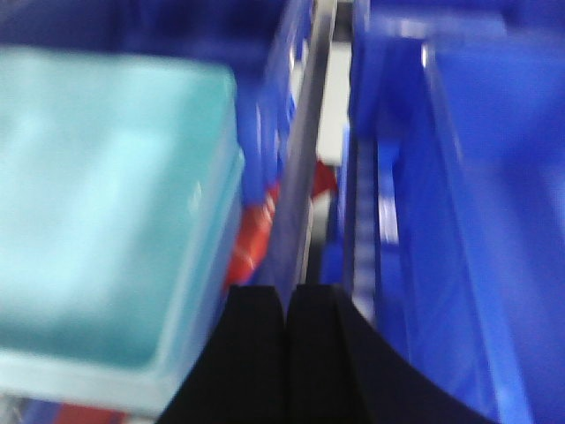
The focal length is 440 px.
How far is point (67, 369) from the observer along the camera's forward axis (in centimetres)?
25.3

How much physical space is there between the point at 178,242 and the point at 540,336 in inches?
13.64

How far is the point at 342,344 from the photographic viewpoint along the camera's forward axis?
0.091 meters

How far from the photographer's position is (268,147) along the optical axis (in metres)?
0.446

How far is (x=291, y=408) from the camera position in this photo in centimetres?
7.5

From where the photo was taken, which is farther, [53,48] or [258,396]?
[53,48]

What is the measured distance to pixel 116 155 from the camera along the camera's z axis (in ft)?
1.428

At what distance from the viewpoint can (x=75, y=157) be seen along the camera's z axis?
17.15 inches

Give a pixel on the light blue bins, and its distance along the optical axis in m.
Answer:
(97,204), 0.404 m

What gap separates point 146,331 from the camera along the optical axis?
0.334m

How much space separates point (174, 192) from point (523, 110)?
40.4 centimetres

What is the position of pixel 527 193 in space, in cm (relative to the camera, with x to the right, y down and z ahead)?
(29.6, -0.5, 53.1)

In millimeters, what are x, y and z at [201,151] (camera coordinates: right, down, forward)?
(-82, -47, 444)

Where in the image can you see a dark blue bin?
(476,221)

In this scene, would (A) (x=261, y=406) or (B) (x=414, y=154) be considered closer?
(A) (x=261, y=406)

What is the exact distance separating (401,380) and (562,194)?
54.1 cm

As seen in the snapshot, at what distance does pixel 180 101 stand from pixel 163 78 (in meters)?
0.026

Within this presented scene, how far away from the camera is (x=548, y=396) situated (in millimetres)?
374

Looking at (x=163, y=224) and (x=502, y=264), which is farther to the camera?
(x=502, y=264)
